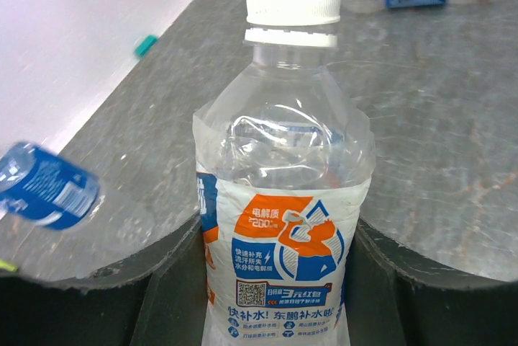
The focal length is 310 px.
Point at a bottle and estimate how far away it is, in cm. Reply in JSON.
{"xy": [32, 184], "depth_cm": 26.1}
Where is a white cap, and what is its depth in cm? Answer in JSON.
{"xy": [260, 35], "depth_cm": 8.6}
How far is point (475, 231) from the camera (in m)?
0.276
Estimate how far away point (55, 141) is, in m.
0.551
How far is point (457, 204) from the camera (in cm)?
29.2
